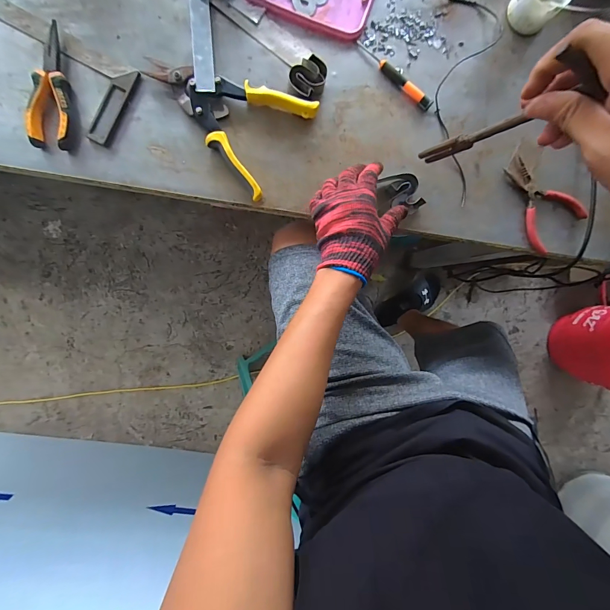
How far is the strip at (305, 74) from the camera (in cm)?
47.5
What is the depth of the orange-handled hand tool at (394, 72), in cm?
49.3
